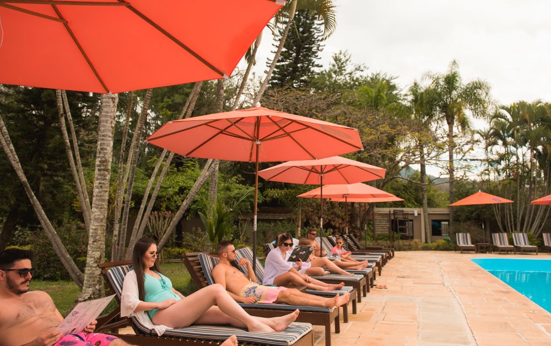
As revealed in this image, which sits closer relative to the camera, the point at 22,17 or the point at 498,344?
the point at 22,17

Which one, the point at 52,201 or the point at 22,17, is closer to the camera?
the point at 22,17

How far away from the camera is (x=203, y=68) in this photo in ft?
9.62

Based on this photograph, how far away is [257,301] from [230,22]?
3142mm

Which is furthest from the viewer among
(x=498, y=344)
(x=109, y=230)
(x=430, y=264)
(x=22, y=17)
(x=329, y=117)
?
(x=329, y=117)

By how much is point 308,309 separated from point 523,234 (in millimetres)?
17922

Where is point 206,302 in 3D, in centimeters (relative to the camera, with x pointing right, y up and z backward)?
(-56, -104, -372)

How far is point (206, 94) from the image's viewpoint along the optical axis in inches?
851

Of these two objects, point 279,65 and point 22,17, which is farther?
point 279,65

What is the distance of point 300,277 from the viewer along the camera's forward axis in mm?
5801

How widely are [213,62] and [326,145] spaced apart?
11.7ft

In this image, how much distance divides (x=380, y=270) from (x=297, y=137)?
6.16m

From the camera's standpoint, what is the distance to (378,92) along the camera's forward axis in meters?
21.5

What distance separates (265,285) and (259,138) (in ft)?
6.13

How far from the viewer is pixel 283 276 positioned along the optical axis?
5.73m

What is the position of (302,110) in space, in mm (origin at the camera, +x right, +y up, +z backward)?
(1065, 2504, -18391)

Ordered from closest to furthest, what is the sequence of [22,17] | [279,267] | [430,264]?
1. [22,17]
2. [279,267]
3. [430,264]

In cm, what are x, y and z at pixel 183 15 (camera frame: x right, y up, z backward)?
(-50, 87, -254)

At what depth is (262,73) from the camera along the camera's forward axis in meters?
25.9

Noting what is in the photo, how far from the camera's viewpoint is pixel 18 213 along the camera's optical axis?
13.0 meters

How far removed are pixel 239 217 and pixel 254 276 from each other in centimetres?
1301

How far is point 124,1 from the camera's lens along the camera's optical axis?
2.39 metres

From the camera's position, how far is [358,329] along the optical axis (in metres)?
5.48
